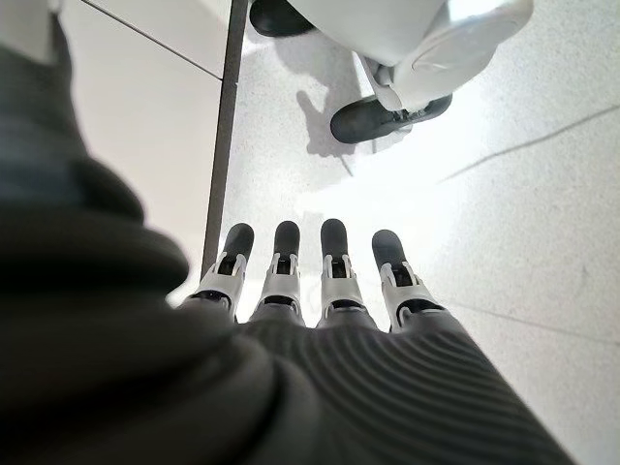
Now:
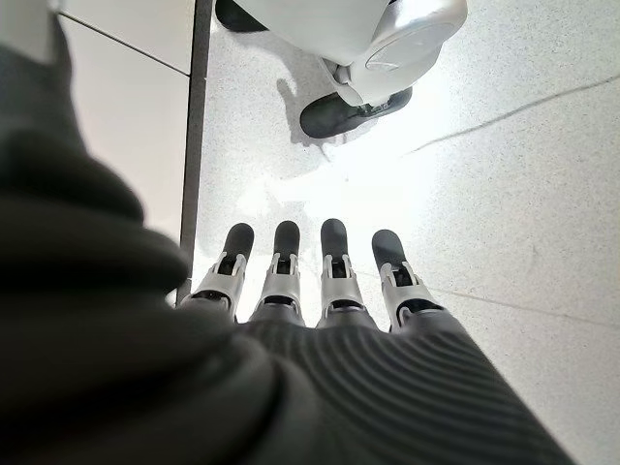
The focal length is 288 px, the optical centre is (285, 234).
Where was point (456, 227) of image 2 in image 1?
[497, 242]
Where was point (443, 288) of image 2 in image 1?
[479, 307]
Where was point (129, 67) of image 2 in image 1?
[163, 69]
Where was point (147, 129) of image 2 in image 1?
[178, 131]
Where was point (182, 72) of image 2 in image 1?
[215, 75]
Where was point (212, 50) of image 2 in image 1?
[245, 55]
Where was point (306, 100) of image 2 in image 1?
[337, 105]
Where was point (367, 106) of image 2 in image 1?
[403, 111]
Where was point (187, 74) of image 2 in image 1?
[220, 77]
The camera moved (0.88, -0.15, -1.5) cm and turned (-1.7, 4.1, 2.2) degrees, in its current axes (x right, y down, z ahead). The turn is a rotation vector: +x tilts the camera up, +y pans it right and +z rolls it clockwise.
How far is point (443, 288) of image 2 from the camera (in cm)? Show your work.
Match in image 1: (479, 307)
Lens distortion: small
Corrected for the turn = (479, 307) rotated by (1.7, -4.1, -2.2) degrees = (452, 288)
Disparity in x = 452 − 443 = 9 px, too small to triangulate
Depth ≈ 51.3 cm
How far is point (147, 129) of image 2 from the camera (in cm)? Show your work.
Match in image 1: (178, 131)
Lens distortion: small
Corrected for the turn = (178, 131) rotated by (1.7, -4.1, -2.2) degrees = (148, 123)
Disparity in y = 123 − 129 = -6 px, too small to triangulate
Depth ≈ 37.1 cm
